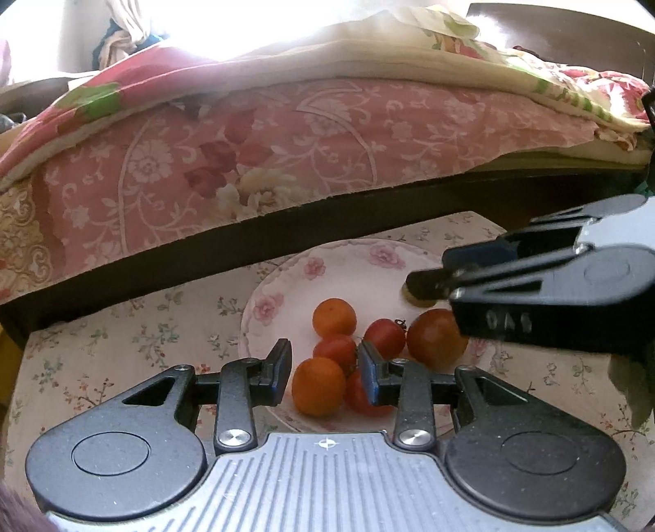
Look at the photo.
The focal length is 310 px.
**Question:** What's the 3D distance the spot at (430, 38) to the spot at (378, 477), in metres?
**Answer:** 0.573

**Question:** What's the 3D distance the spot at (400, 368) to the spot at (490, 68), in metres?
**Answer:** 0.391

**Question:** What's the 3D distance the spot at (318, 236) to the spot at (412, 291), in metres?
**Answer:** 0.147

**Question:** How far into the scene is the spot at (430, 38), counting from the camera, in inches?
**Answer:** 14.9

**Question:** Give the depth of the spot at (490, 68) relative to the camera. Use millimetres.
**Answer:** 281

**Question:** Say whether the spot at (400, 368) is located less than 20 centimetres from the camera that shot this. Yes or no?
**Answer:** yes

